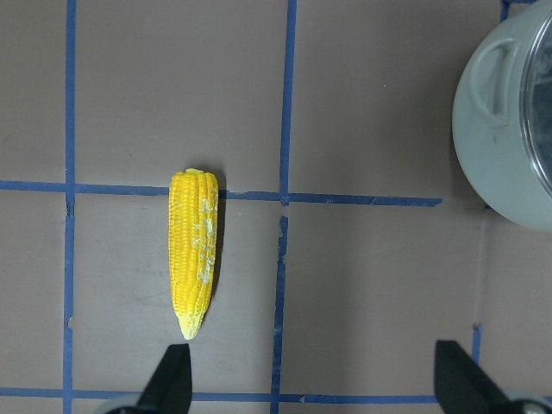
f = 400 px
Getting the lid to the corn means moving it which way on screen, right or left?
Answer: Left.
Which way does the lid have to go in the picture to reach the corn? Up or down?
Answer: Down.
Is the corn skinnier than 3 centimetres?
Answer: No.
